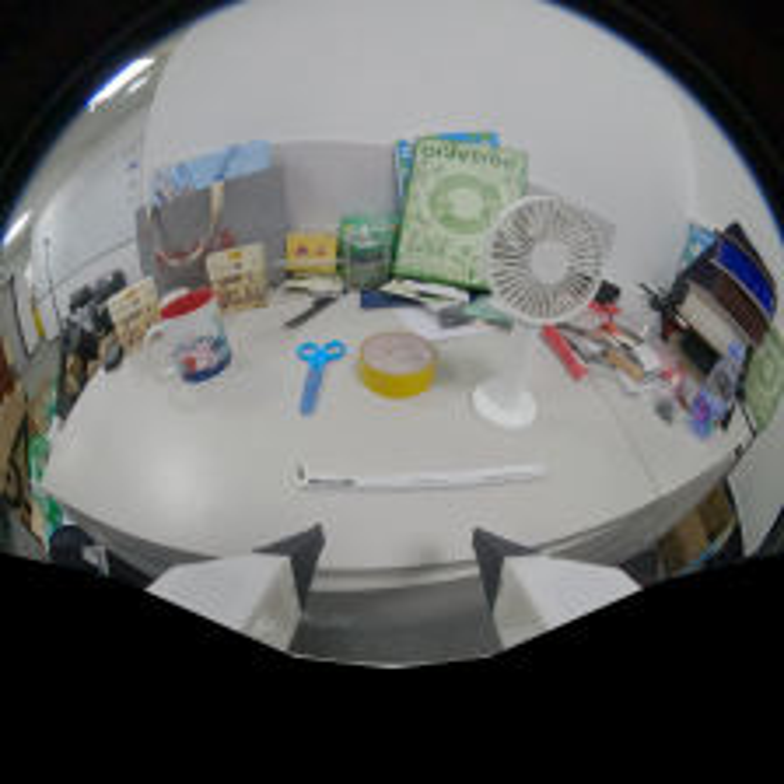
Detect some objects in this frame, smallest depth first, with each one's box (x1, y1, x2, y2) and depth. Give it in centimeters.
- white fan: [472, 196, 606, 427]; 19.7 cm
- white plastic strip: [298, 466, 546, 490]; 23.9 cm
- red and white mug: [144, 290, 231, 382]; 28.6 cm
- yellow tape roll: [357, 332, 438, 399]; 34.9 cm
- blue scissors: [298, 340, 346, 416]; 36.3 cm
- gray paper bag: [136, 168, 290, 298]; 38.8 cm
- black knife: [284, 298, 340, 329]; 47.6 cm
- yellow box: [287, 228, 336, 259]; 49.4 cm

